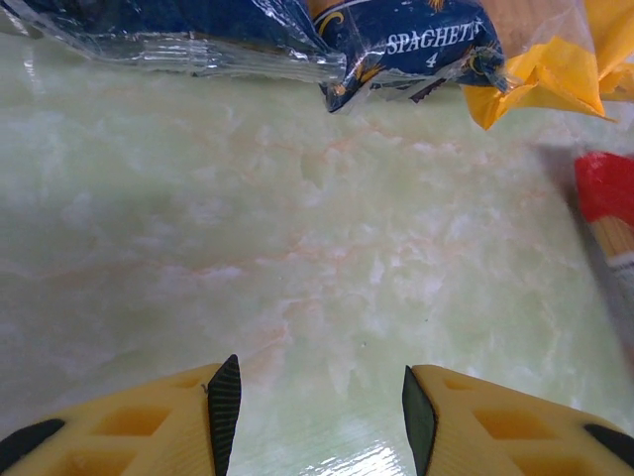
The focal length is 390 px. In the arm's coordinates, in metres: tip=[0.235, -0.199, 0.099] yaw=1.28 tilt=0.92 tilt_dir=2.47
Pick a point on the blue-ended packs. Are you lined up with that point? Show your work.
Blue-ended packs: at (405, 40)
Spot straight below the gripper: (236, 360)
Gap right in the picture ≈ 0.023 m
Gap up in the picture ≈ 0.100 m
Picture right, in the arm's axes = (cos(yaw), sin(yaw)) = (cos(1.28), sin(1.28)) = (0.287, 0.958)
Picture up, in the arm's axes = (-sin(yaw), cos(yaw)) = (-0.958, 0.287)
Move = gap right × picture right + gap up × picture up = 0.023 × (0.287, 0.958) + 0.100 × (-0.958, 0.287) = (-0.089, 0.051) m
Goal = tip + move = (0.235, -0.199) + (-0.089, 0.051) = (0.146, -0.148) m
Distance to move = √((-0.089)² + 0.051²) = 0.103 m
Lined up (within 0.02 m)? 0.103 ≥ 0.02, so no
